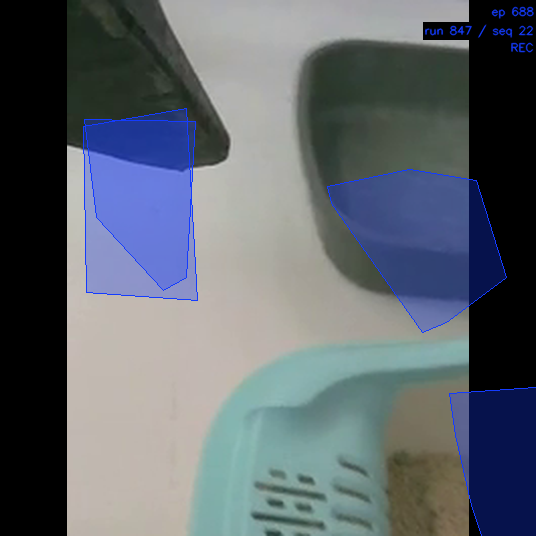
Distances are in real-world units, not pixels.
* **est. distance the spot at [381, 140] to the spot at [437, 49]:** 9 cm
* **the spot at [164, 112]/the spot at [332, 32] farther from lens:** The spot at [332, 32]
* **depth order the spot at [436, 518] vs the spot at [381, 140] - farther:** The spot at [381, 140]
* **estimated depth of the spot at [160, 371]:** 49 cm
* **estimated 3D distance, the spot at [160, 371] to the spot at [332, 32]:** 46 cm
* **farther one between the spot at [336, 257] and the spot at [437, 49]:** The spot at [437, 49]
